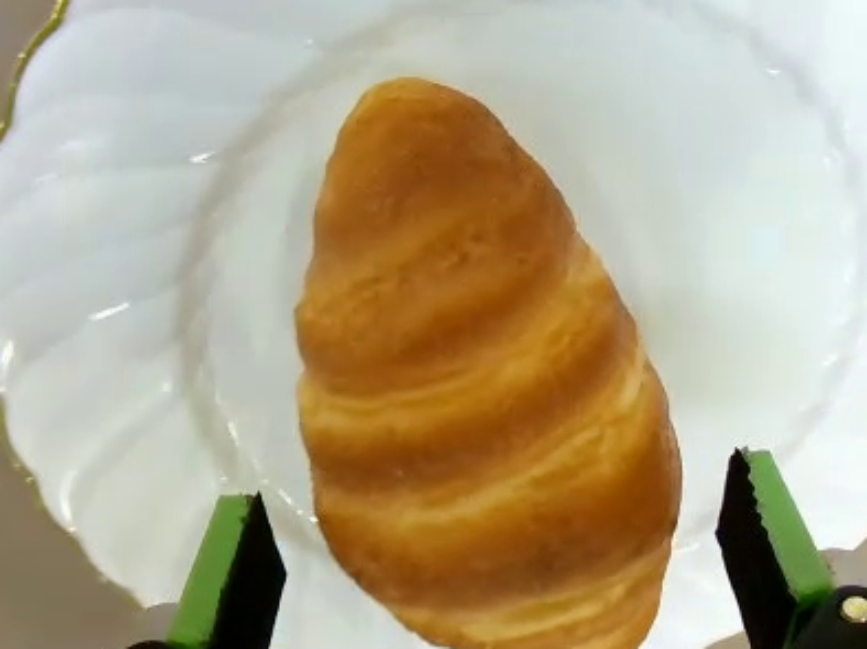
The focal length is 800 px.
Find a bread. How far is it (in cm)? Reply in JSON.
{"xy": [487, 423], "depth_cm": 12.2}
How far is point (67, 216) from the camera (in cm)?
12.9
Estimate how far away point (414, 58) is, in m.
0.127
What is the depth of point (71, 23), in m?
0.112
